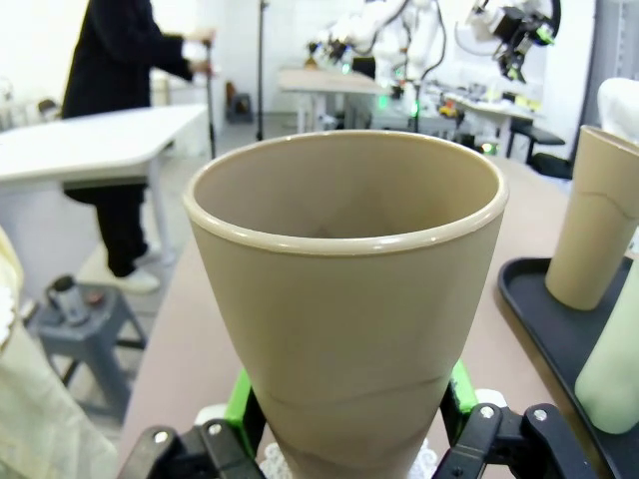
In this image, the depth of the spot at (374, 143) is roughly 11.2 centimeters.
From the lens, the spot at (422, 124) is about 184.5 centimeters away.
Of the spot at (266, 193) and the spot at (133, 104), the more distant from the viewpoint is the spot at (133, 104).
The camera is separated from the spot at (217, 385) by 21.5 centimeters.
Of the spot at (305, 309) and the spot at (432, 96), the more distant from the viewpoint is the spot at (432, 96).
The distance separating the spot at (217, 385) and the spot at (305, 309) is roughly 18.1 centimeters.
